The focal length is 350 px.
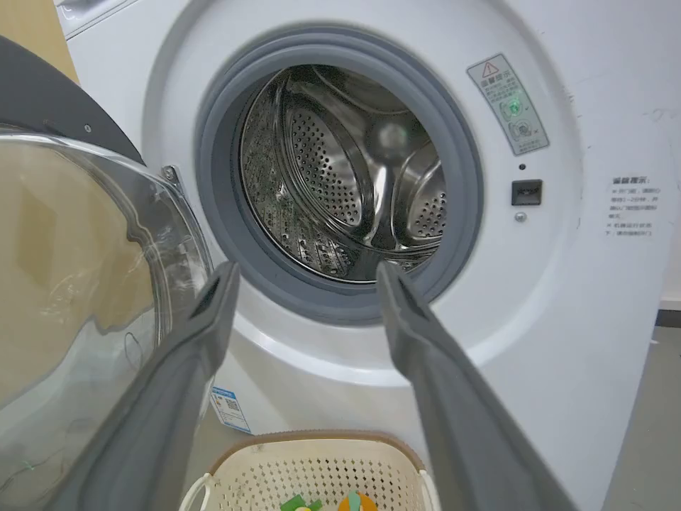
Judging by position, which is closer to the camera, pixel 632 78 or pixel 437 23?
pixel 632 78

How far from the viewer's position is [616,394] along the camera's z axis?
34.2 cm

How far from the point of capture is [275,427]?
0.61 metres

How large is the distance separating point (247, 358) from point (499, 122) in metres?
0.46

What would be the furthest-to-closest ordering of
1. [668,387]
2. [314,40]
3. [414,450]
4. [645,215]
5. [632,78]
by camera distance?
[668,387] > [414,450] > [314,40] > [645,215] > [632,78]

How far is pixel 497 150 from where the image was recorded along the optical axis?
300mm

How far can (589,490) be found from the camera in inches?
16.05

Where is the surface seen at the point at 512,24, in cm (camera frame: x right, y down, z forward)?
(12.2, -16.4, 25.4)

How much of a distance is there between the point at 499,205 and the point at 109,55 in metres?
0.47

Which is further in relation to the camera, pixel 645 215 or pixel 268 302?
pixel 268 302

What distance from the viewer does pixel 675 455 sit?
1.816 ft

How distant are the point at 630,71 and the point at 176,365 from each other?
0.31 meters

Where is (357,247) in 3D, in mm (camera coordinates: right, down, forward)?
(38, -18, 807)

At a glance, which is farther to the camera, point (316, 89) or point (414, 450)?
point (316, 89)

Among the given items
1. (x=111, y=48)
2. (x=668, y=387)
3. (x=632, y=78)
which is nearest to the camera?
(x=632, y=78)

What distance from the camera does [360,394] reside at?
1.566ft

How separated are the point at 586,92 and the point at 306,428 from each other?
55.6cm

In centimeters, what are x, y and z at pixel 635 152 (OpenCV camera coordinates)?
(20.2, -7.1, 25.2)

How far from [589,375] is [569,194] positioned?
0.576 feet

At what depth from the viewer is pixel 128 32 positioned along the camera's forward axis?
36.2 cm

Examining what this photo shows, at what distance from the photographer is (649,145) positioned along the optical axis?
0.813ft

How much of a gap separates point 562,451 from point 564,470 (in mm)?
32

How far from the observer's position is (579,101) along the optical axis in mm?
250
